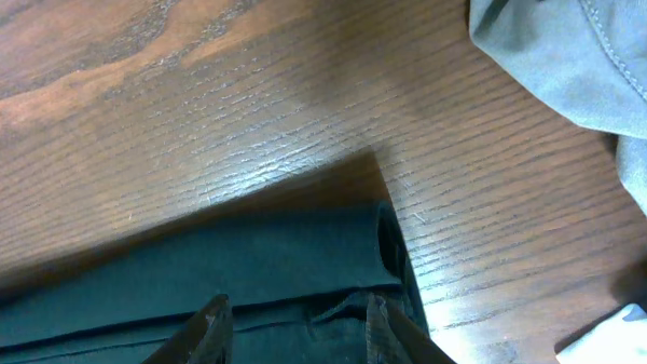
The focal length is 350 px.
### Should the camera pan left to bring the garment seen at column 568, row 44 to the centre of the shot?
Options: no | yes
no

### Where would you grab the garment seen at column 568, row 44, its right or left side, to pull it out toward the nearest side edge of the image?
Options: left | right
right

